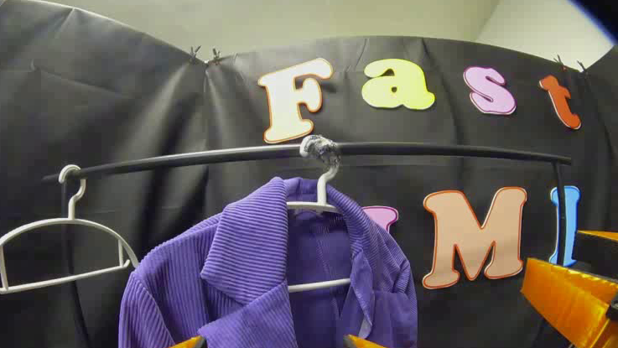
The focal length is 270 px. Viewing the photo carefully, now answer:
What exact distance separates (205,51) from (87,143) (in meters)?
0.861

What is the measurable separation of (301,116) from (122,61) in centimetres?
61.8

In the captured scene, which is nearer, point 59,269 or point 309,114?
point 59,269

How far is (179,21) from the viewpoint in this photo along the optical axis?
4.655 ft

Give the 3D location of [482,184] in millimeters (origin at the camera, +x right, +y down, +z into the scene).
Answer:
(466, 8, 612)

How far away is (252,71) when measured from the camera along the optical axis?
0.982m

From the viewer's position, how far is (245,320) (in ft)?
0.489

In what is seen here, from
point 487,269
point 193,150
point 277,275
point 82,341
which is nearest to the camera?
point 277,275

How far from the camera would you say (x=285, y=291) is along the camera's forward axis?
17.0 centimetres

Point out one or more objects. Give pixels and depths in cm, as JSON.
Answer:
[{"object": "single purple shirt", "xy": [251, 313], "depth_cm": 15.3}]

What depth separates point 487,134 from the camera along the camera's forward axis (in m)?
0.655

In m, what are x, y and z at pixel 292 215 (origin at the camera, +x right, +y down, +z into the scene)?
(-0.018, 0.051, 0.284)

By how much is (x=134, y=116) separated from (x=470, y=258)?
1.026 meters

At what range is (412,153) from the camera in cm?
31.2

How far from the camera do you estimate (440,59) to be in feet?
2.476

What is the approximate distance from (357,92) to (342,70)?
12.0 centimetres

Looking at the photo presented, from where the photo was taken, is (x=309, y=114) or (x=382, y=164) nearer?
(x=382, y=164)

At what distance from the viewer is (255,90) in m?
0.943
